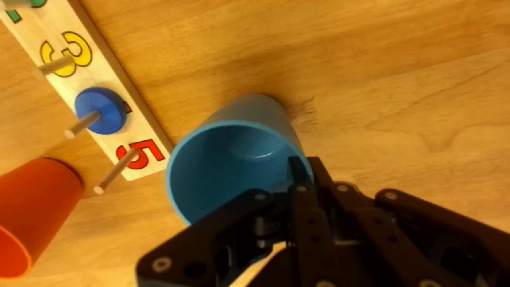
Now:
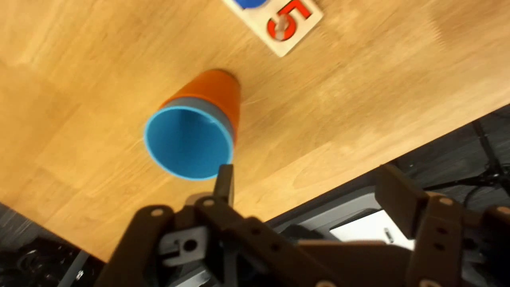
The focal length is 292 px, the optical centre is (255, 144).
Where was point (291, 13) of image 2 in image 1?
[143, 150]
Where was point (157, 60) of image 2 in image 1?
out of view
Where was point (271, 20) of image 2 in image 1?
[121, 146]
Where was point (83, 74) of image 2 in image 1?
out of view
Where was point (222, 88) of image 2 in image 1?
[39, 198]
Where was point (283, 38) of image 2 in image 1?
[132, 166]
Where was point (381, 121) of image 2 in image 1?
hidden
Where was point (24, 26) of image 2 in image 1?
out of view
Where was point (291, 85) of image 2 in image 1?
[139, 202]
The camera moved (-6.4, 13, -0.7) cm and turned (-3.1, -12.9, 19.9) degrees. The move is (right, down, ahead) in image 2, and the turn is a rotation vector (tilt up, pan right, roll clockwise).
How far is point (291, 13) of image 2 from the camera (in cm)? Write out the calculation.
Match in image 1: (143, 150)
Lens distortion: small
Corrected for the turn = (143, 150) rotated by (3.1, 12.9, -19.9) degrees = (218, 159)
Disparity in y = 159 - 13 = 146 px
Pixels from centre = 159 - 144 = 15 px
Depth = (focal length × move down - pixels from centre × move ahead) / disparity = (292 × 13 - 15 × (-0.7)) / 146 = (3796 - (-10.5)) / 146 = 3806.5 / 146 = 26.1 cm
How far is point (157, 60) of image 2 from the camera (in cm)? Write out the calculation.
Match in image 1: out of view, so can't triangulate
Estimated depth ≈ 31.5 cm
